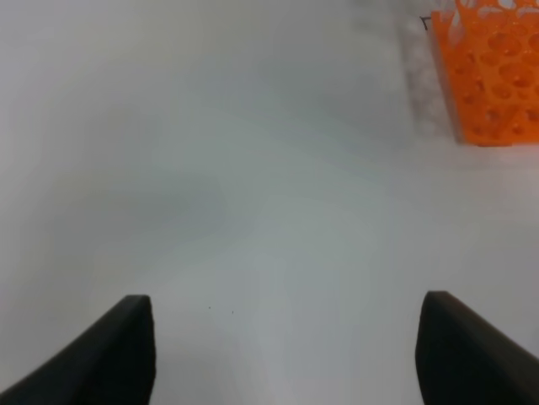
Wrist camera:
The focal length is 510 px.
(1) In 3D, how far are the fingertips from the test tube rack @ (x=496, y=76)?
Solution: 0.379 metres.
